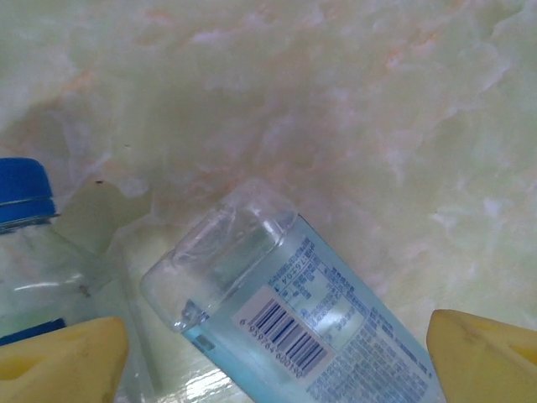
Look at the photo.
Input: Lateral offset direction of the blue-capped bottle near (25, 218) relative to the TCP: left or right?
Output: Left.
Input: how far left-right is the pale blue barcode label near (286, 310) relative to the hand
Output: Right: 0.003 m.
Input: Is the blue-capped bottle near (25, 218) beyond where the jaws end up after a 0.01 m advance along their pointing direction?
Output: Yep.
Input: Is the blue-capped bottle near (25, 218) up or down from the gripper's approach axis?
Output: Up.
